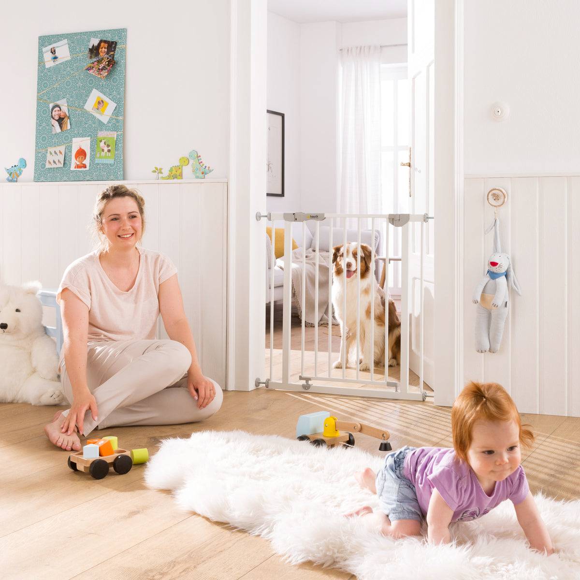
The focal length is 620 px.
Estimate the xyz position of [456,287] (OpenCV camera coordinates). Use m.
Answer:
(0.70, -0.01, 2.61)

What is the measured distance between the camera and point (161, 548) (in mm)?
1320

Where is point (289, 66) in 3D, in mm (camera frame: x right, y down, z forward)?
(-8, -2438, 6789)

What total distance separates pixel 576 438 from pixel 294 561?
137cm

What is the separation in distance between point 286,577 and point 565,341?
174 centimetres

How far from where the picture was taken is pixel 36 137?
334cm

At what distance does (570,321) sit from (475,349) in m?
0.38

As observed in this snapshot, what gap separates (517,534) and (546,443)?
0.90 meters

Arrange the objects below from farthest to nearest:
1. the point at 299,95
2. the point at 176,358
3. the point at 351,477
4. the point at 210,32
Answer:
the point at 299,95 > the point at 210,32 > the point at 176,358 > the point at 351,477

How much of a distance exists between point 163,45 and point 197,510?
2336mm

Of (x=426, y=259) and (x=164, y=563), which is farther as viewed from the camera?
(x=426, y=259)

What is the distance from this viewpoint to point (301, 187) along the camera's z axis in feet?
23.4

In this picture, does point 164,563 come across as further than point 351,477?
No

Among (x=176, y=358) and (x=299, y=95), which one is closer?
(x=176, y=358)

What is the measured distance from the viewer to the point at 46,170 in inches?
130

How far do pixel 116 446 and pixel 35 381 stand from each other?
94cm

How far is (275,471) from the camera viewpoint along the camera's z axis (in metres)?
1.70

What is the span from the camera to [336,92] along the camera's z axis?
6.93 m

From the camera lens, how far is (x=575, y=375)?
250 centimetres

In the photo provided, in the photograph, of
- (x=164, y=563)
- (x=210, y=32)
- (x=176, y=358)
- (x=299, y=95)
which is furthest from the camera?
(x=299, y=95)

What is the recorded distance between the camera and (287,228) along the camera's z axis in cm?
298

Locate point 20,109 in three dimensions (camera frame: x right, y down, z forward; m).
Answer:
(-1.47, -0.98, 3.38)

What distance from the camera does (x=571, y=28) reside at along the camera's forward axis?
8.06 feet
